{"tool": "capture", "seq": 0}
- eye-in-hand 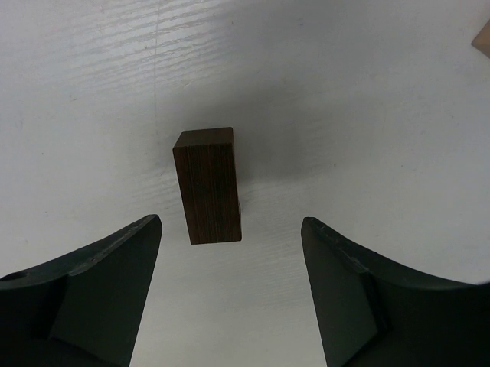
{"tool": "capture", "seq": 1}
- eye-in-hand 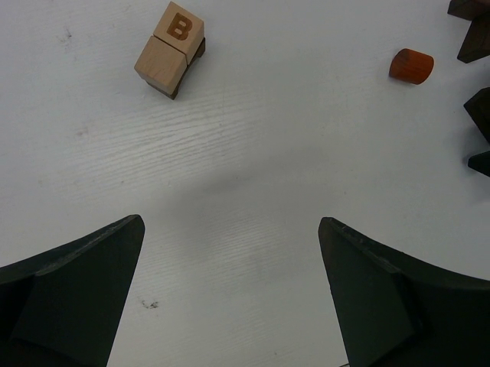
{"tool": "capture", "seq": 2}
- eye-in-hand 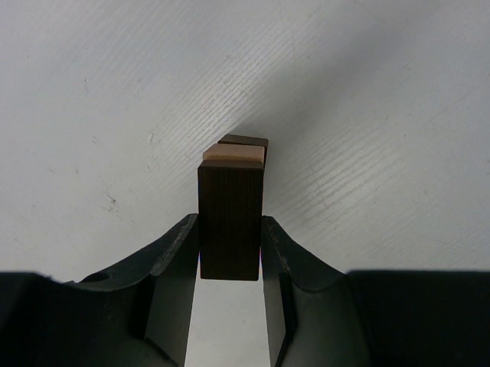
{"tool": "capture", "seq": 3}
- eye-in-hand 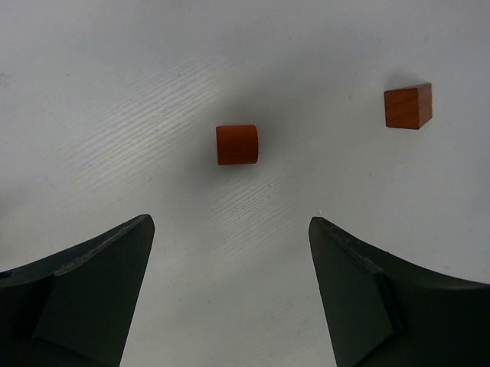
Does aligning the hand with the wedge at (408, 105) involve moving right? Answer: yes
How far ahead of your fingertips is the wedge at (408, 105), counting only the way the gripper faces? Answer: Around 105 mm forward.
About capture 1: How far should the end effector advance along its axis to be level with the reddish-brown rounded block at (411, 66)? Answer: Around 197 mm forward.
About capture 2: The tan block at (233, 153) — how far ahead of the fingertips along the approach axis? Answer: Roughly 27 mm.
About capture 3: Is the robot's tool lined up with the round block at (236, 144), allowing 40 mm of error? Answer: yes
